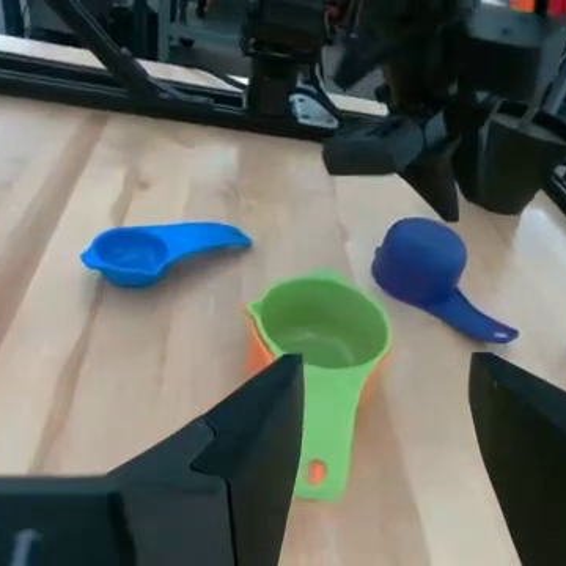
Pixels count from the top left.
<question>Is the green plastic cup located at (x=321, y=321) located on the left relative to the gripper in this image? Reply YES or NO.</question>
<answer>YES</answer>
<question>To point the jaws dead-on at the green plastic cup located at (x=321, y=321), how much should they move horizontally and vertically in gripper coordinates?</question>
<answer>To center the green plastic cup located at (x=321, y=321) on the tool axis, the gripper moves 0.020 metres left and 0.077 metres down.</answer>
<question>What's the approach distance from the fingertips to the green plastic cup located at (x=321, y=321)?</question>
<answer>The green plastic cup located at (x=321, y=321) is 0.195 metres ahead.</answer>
